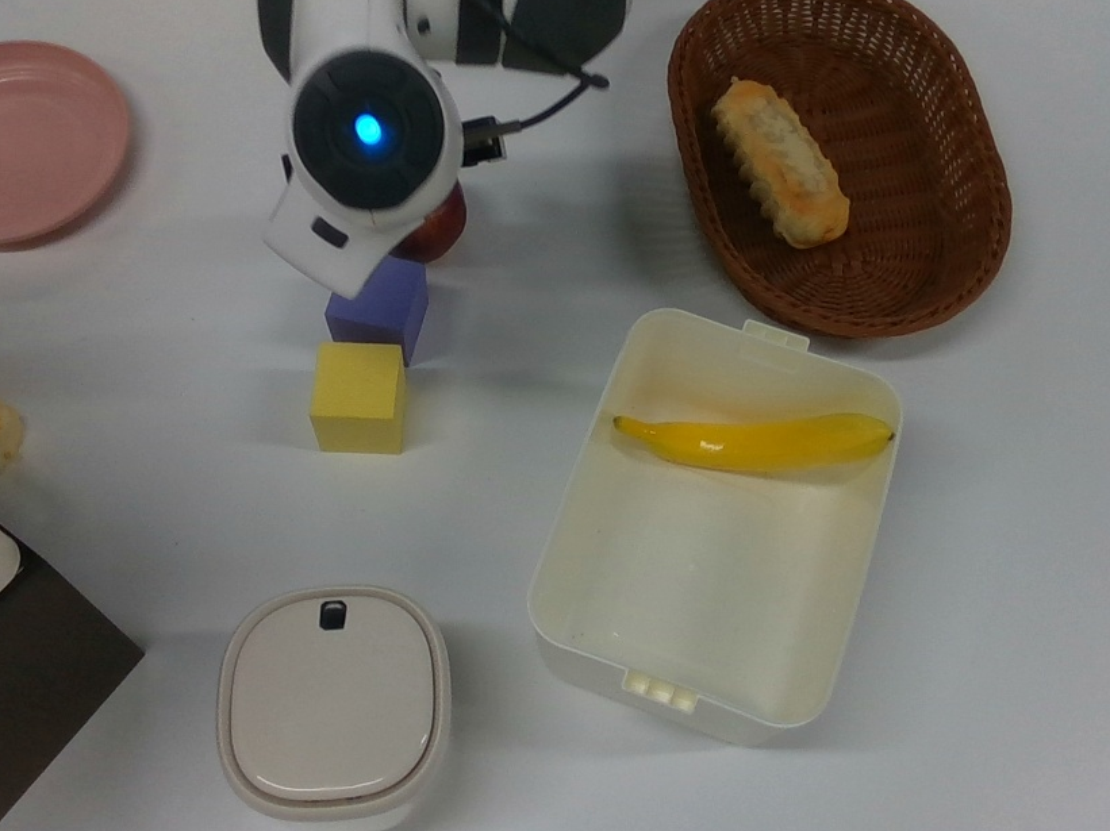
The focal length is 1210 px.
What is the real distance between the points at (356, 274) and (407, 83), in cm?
18.1
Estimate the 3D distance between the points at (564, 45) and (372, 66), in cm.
10.6
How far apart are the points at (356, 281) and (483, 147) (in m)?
0.146
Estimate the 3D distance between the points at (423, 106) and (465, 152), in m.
0.300
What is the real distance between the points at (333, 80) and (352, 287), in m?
0.185
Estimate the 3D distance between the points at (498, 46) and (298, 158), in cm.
11.9
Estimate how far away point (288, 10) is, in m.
0.570
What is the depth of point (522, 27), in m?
0.582
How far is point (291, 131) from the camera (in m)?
0.546
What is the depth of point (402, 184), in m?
0.553
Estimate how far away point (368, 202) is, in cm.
55.8
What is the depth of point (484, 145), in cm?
78.7
